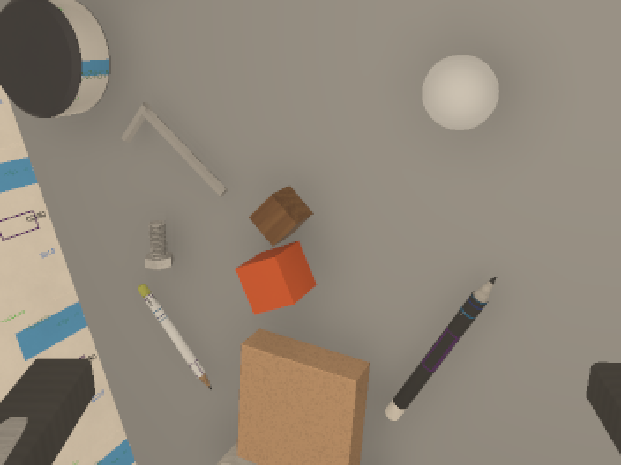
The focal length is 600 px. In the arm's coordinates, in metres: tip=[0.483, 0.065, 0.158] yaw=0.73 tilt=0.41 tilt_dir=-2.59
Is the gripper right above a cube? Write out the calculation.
Cube: pixel (281, 215)
Spot straight below the gripper: (525, 139)
Error right in the image ≈ -0.140 m
Error up in the image ≈ -0.055 m
Image right, in the arm's axes = (cos(yaw), sin(yaw)) = (cos(0.73), sin(0.73)) = (0.745, 0.667)
Image up, in the arm's axes = (-sin(yaw), cos(yaw)) = (-0.667, 0.745)
Move = error right × image right + error up × image up = -0.140 × (0.745, 0.667) + (-0.055) × (-0.667, 0.745) = (-0.068, -0.134) m
Target = tip + move = (0.483, 0.065) + (-0.068, -0.134) = (0.415, -0.069) m
Distance to move = √((-0.068)² + (-0.134)²) = 0.150 m
Lined up (within 0.02 m)? 0.150 ≥ 0.02, so no
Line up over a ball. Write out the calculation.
Ball: pixel (461, 92)
Spot straight below the gripper: (525, 139)
Error right in the image ≈ -0.028 m
Error up in the image ≈ 0.028 m
Image right, in the arm's axes = (cos(yaw), sin(yaw)) = (cos(0.73), sin(0.73)) = (0.745, 0.667)
Image up, in the arm's axes = (-sin(yaw), cos(yaw)) = (-0.667, 0.745)
Move = error right × image right + error up × image up = -0.028 × (0.745, 0.667) + 0.028 × (-0.667, 0.745) = (-0.040, 0.002) m
Target = tip + move = (0.483, 0.065) + (-0.040, 0.002) = (0.443, 0.067) m
Distance to move = √((-0.040)² + 0.002²) = 0.040 m
Already lined up (within 0.02 m)? 0.040 ≥ 0.02, so no
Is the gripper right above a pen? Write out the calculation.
Pen: pixel (440, 351)
Spot straight below the gripper: (525, 139)
Error right in the image ≈ -0.039 m
Error up in the image ≈ -0.132 m
Image right, in the arm's axes = (cos(yaw), sin(yaw)) = (cos(0.73), sin(0.73)) = (0.745, 0.667)
Image up, in the arm's axes = (-sin(yaw), cos(yaw)) = (-0.667, 0.745)
Move = error right × image right + error up × image up = -0.039 × (0.745, 0.667) + (-0.132) × (-0.667, 0.745) = (0.059, -0.124) m
Target = tip + move = (0.483, 0.065) + (0.059, -0.124) = (0.542, -0.059) m
Distance to move = √(0.059² + (-0.124)²) = 0.137 m
Lined up (within 0.02 m)? 0.137 ≥ 0.02, so no
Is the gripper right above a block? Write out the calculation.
Block: pixel (276, 277)
Spot straight below the gripper: (525, 139)
Error right in the image ≈ -0.141 m
Error up in the image ≈ -0.093 m
Image right, in the arm's axes = (cos(yaw), sin(yaw)) = (cos(0.73), sin(0.73)) = (0.745, 0.667)
Image up, in the arm's axes = (-sin(yaw), cos(yaw)) = (-0.667, 0.745)
Move = error right × image right + error up × image up = -0.141 × (0.745, 0.667) + (-0.093) × (-0.667, 0.745) = (-0.043, -0.163) m
Target = tip + move = (0.483, 0.065) + (-0.043, -0.163) = (0.440, -0.098) m
Distance to move = √((-0.043)² + (-0.163)²) = 0.169 m
Lined up (within 0.02 m)? 0.169 ≥ 0.02, so no
